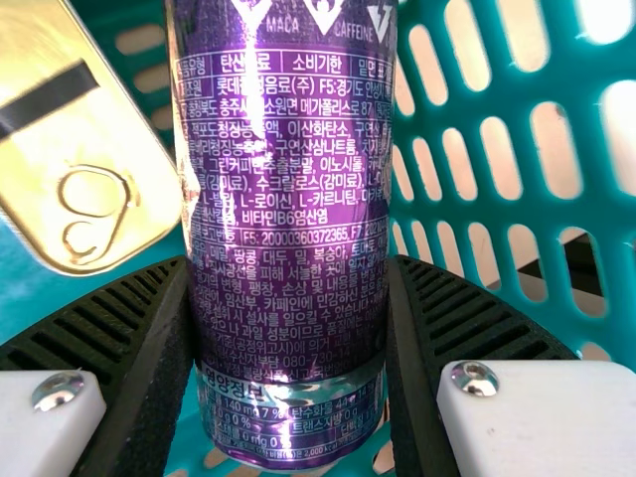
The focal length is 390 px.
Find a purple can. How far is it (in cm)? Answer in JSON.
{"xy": [283, 81], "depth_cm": 8.1}
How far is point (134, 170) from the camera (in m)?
0.135
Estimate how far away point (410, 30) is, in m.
0.124
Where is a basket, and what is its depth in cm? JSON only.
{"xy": [515, 149], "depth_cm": 10.9}
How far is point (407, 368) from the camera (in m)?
0.079
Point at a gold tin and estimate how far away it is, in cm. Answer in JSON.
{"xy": [91, 191], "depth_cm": 13.3}
